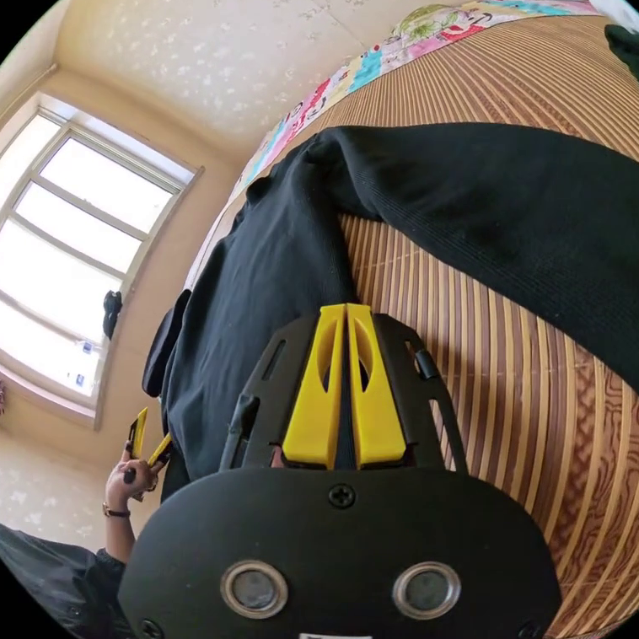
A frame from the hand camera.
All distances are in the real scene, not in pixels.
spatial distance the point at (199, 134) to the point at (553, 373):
2.32 meters
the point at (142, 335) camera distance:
1.45 meters
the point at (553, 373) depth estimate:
0.08 meters
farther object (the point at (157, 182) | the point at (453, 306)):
the point at (157, 182)
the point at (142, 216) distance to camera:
1.54 meters
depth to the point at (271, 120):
1.32 meters
